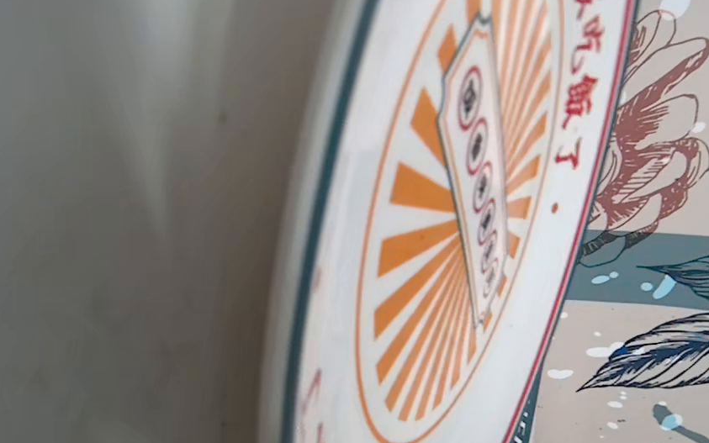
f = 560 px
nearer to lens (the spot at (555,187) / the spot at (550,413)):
the spot at (555,187)
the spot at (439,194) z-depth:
111 millimetres
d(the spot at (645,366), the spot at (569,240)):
516 millimetres
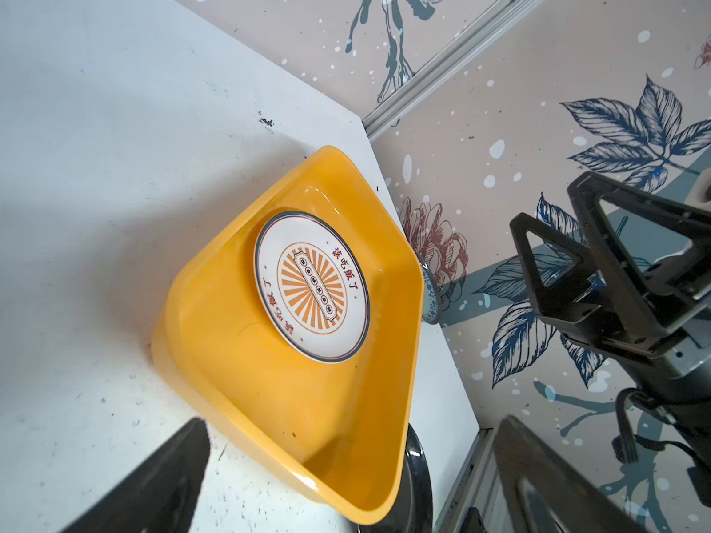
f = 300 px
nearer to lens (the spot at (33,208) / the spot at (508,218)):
the spot at (33,208)
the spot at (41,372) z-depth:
175 millimetres
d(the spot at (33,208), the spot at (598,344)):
391 millimetres
